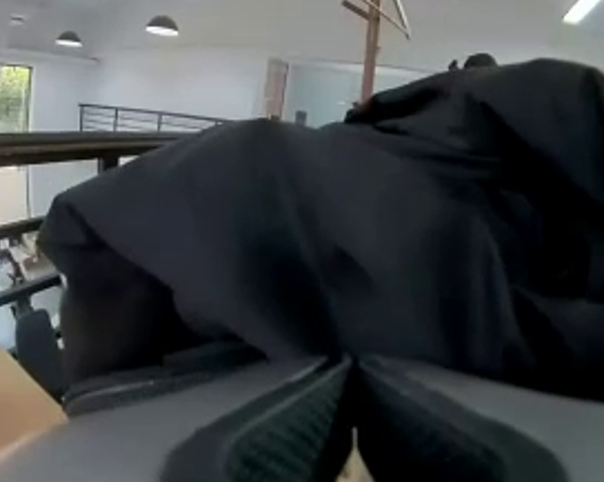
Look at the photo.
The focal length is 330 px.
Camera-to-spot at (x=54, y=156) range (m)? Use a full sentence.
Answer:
Along the camera's viewing axis, the spot at (x=54, y=156) is 0.76 m out.
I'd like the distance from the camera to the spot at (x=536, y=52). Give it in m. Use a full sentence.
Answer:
Measured from the camera, the spot at (x=536, y=52) is 3.43 m away.
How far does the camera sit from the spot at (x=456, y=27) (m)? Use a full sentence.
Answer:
The distance from the camera to the spot at (x=456, y=27) is 3.73 m.
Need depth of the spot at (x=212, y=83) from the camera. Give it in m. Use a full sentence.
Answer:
The range from the camera to the spot at (x=212, y=83) is 5.47 m.
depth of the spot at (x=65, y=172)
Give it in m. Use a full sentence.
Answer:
The z-distance from the camera to the spot at (x=65, y=172) is 6.93 m.
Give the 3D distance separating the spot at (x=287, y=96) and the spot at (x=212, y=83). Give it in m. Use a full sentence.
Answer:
Measured point to point, the spot at (x=287, y=96) and the spot at (x=212, y=83) are 1.41 m apart.
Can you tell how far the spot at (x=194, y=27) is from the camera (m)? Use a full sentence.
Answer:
The depth of the spot at (x=194, y=27) is 5.18 m.
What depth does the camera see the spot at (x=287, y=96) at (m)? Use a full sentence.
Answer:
Along the camera's viewing axis, the spot at (x=287, y=96) is 5.35 m out.
